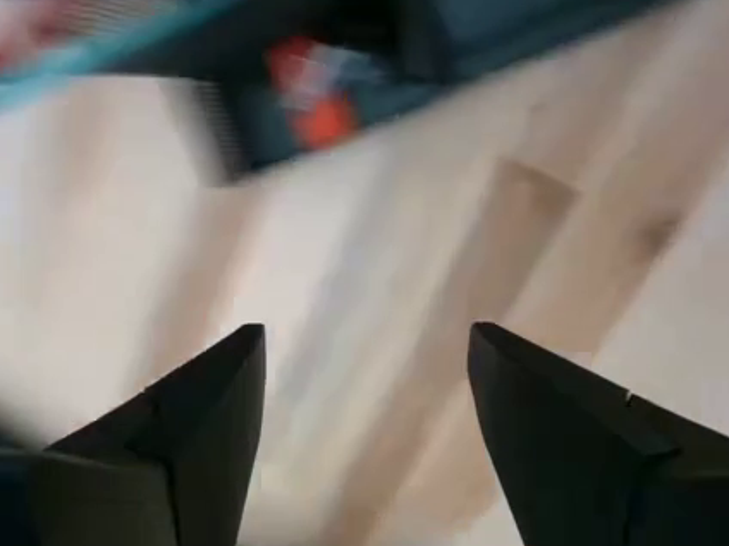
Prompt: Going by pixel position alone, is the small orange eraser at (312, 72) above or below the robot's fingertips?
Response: Above.

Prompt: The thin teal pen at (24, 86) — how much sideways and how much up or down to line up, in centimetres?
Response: 16.1 cm to the left; 4.0 cm up.

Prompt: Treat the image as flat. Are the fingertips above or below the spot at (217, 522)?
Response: Above.

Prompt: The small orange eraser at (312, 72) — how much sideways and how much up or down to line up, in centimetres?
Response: 1.4 cm to the left; 4.7 cm up.

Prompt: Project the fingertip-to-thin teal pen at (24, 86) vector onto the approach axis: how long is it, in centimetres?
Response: 19.7 cm.

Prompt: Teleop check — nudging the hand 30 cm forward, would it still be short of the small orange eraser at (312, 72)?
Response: No.

